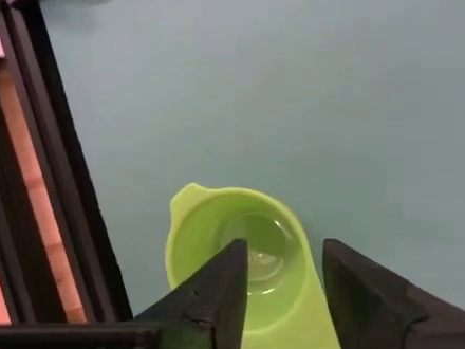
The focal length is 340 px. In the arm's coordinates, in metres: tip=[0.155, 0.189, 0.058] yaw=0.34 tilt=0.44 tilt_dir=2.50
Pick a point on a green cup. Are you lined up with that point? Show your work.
Green cup: at (274, 250)
Spot straight below the gripper: (305, 235)
Gap right in the image ≈ -0.016 m
Gap up in the image ≈ -0.008 m
Image right, in the arm's axes = (cos(yaw), sin(yaw)) = (cos(0.34), sin(0.34)) = (0.943, 0.333)
Image up, in the arm's axes = (-sin(yaw), cos(yaw)) = (-0.333, 0.943)
Move = gap right * image right + gap up * image up = -0.016 * (0.943, 0.333) + (-0.008) * (-0.333, 0.943) = (-0.012, -0.013) m
Target = tip + move = (0.155, 0.189) + (-0.012, -0.013) = (0.143, 0.176) m
Distance to move = sqrt((-0.012)^2 + (-0.013)^2) = 0.018 m
Lined up (within 0.02 m)? 0.018 < 0.02, so yes
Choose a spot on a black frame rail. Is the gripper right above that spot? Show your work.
Black frame rail: at (59, 166)
Spot straight below the gripper: (305, 235)
Gap right in the image ≈ -0.142 m
Gap up in the image ≈ 0.036 m
Image right, in the arm's axes = (cos(yaw), sin(yaw)) = (cos(0.34), sin(0.34)) = (0.943, 0.333)
Image up, in the arm's axes = (-sin(yaw), cos(yaw)) = (-0.333, 0.943)
Move = gap right * image right + gap up * image up = -0.142 * (0.943, 0.333) + 0.036 * (-0.333, 0.943) = (-0.146, -0.013) m
Target = tip + move = (0.155, 0.189) + (-0.146, -0.013) = (0.009, 0.176) m
Distance to move = sqrt((-0.146)^2 + (-0.013)^2) = 0.147 m
Lined up (within 0.02 m)? 0.147 >= 0.02, so no
